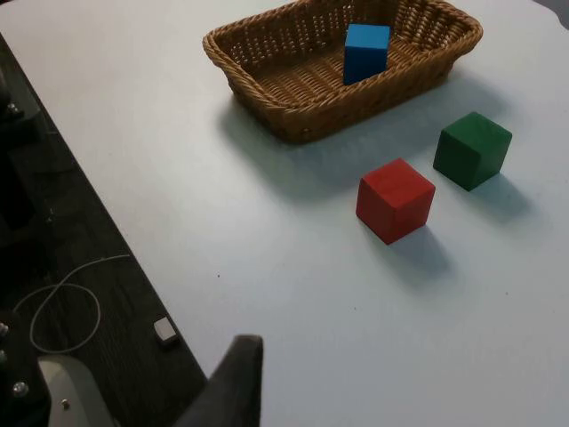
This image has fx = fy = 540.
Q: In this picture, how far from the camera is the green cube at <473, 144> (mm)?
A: Somewhere near 532 millimetres.
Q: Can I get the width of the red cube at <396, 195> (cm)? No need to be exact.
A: Best guess: 7 centimetres.
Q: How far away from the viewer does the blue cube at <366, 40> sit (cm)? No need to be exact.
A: About 64 centimetres.
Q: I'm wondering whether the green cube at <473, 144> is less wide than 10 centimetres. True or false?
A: true
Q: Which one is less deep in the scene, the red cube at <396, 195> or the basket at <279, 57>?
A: The red cube is the nearer one.
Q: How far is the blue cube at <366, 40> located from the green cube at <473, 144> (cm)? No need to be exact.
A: 19 centimetres
